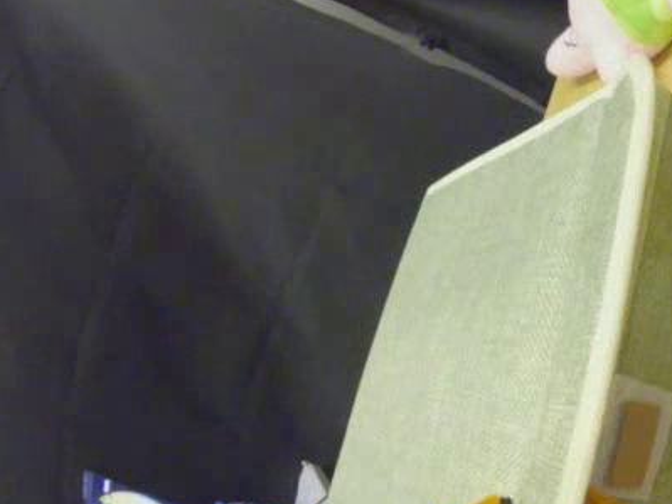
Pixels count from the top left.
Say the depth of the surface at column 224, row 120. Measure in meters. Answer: about 0.972 m
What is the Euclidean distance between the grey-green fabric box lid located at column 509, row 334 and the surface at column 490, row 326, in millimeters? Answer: about 14 mm
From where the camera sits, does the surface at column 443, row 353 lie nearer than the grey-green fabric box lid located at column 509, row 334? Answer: no
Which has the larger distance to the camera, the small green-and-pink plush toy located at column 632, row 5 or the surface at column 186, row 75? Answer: the surface at column 186, row 75
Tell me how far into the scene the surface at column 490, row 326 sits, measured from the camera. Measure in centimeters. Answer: about 17.4 cm
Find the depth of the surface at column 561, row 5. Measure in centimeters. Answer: about 74.3 cm
